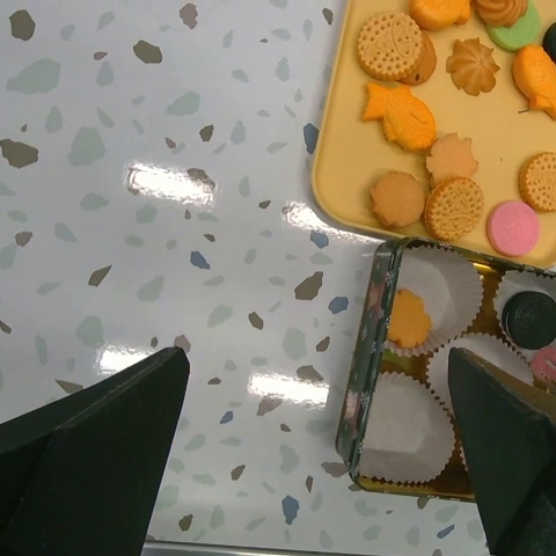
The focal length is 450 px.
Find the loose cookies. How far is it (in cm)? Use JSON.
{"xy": [452, 156], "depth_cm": 33.6}
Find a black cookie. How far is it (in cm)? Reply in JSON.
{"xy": [531, 319], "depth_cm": 35.4}
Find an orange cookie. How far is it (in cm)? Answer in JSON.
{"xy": [408, 319], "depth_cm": 32.6}
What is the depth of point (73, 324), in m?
0.30
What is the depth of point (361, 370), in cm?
31.1
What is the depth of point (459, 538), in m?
0.36
